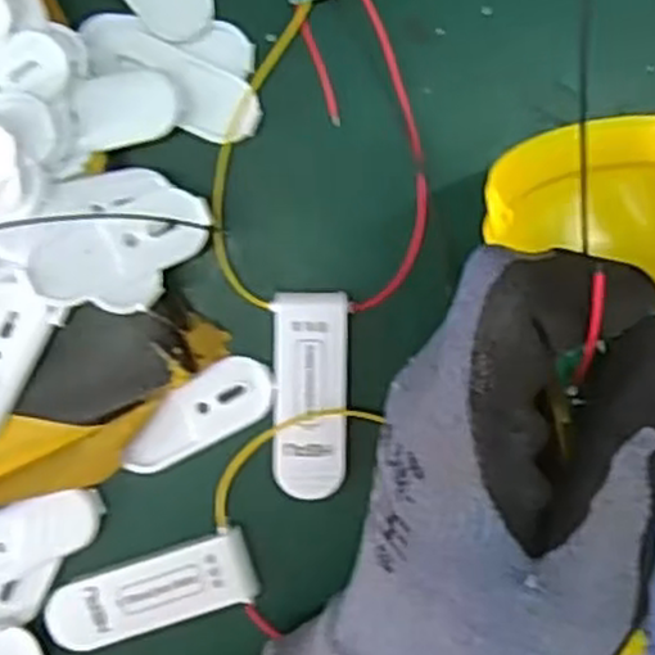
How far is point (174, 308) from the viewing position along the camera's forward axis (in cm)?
26.5

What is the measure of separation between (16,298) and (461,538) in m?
0.135

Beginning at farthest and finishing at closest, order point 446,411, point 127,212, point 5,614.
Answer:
point 5,614 → point 127,212 → point 446,411

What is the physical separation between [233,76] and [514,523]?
0.145m

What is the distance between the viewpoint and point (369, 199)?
0.881 ft

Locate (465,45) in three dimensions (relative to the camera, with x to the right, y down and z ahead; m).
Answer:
(0.040, -0.081, 0.265)

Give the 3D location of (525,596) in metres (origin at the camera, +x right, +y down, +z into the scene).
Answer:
(0.042, 0.057, 0.200)

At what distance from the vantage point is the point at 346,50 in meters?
0.264

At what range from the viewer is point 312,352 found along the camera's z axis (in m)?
0.269

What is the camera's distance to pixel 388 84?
26.5cm

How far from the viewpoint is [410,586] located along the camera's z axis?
212mm

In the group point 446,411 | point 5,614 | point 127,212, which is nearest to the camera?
point 446,411

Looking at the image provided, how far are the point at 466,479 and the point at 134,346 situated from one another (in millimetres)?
107

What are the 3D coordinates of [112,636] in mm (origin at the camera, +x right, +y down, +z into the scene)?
(-61, 88, 279)

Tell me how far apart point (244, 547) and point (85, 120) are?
0.128 metres

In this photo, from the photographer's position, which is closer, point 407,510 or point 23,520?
point 407,510

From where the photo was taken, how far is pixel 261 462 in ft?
0.905

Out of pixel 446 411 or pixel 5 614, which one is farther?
pixel 5 614

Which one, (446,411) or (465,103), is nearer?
(446,411)

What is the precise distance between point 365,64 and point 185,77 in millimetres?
51

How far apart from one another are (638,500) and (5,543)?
0.178m

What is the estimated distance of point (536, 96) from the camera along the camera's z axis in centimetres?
26.6

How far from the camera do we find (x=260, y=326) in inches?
10.65
